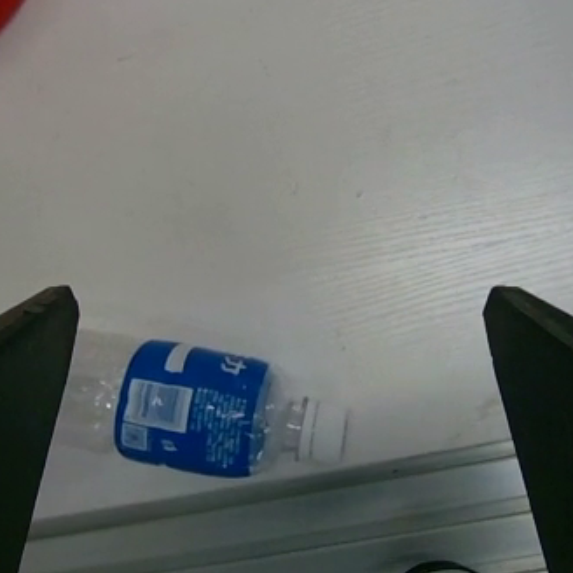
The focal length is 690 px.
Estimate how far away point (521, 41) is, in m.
0.40
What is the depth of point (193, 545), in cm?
38.0
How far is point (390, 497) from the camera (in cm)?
36.5
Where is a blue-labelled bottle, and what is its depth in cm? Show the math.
Position in the image: (163, 402)
Opposite edges: (193, 473), (218, 351)
Size in the image = sqrt((218 - 193)**2 + (473 - 351)**2) = 125 px
Actual size ~ 5.9 cm
Depth = focal length * actual size / size in the image = 690 * 5.9 / 125 = 32.6 cm
